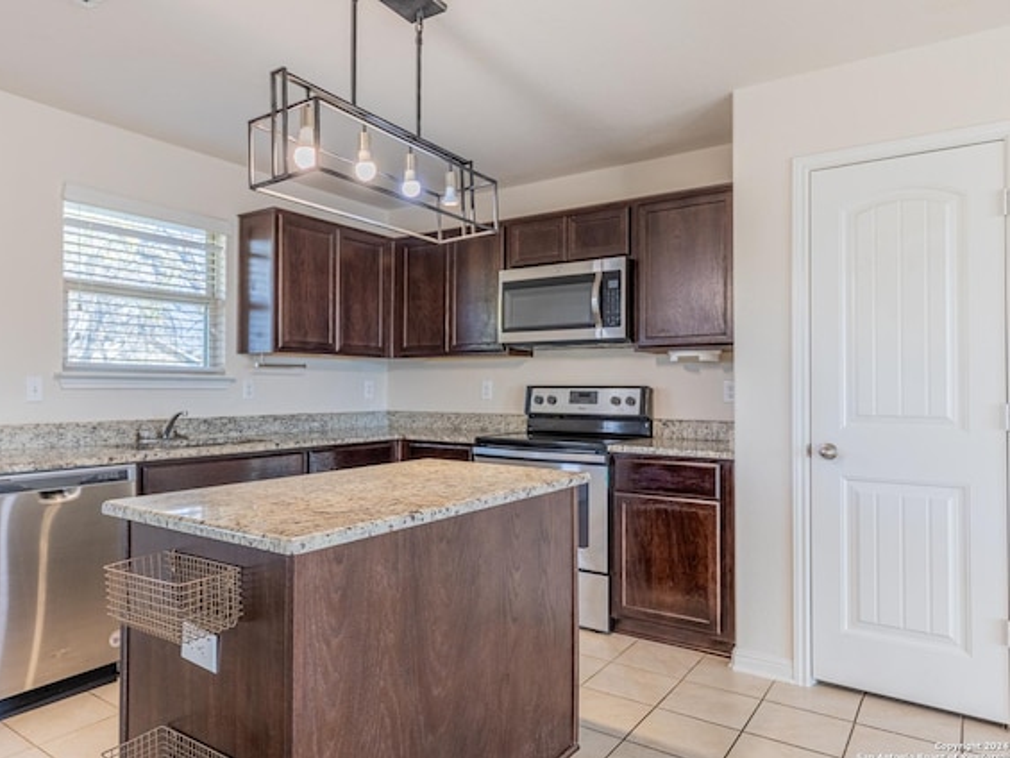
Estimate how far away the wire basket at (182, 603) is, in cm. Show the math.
Edges: (105, 597), (242, 597)
Real size: about 28.9 cm
Size in pixels = 242 - 105 = 137 px
Focal length: about 700 px
Distance from the camera = focal length * real size / size in pixels = 700 * 28.9 / 137 = 147.7 cm
